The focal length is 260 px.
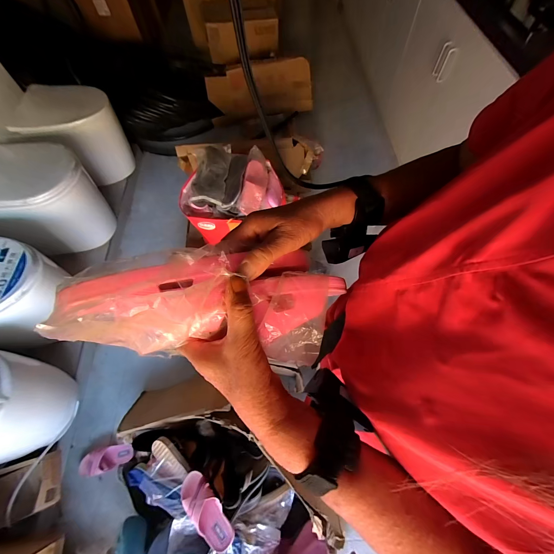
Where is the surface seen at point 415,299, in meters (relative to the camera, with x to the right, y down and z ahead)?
(0.113, 0.018, 0.214)

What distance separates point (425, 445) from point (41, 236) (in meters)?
2.022

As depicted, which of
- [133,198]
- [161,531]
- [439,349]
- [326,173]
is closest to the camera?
[439,349]

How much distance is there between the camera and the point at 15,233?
146.6 cm

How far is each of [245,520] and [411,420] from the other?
3.215 ft

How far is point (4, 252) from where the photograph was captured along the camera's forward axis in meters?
1.061

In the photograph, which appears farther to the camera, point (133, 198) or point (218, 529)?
point (133, 198)

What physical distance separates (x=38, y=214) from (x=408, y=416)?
169.4cm

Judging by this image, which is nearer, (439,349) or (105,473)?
(439,349)

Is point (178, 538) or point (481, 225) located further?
point (178, 538)

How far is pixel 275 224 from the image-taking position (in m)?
0.255

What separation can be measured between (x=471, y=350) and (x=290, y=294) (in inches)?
5.65

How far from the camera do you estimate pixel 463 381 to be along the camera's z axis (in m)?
0.170

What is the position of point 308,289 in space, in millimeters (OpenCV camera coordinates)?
(31, 13, 260)

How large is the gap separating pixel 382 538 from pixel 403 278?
0.195 m

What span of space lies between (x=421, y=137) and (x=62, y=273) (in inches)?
84.47

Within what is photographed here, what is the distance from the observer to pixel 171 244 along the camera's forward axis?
1797 millimetres

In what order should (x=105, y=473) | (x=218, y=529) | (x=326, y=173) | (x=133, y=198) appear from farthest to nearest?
(x=326, y=173), (x=133, y=198), (x=105, y=473), (x=218, y=529)

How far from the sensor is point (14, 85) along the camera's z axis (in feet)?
5.289

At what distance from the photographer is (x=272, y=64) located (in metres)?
2.109

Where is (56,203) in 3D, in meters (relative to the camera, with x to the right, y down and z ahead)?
(-1.054, -0.353, 1.258)

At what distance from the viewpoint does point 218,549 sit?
0.790m

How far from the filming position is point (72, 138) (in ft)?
4.921
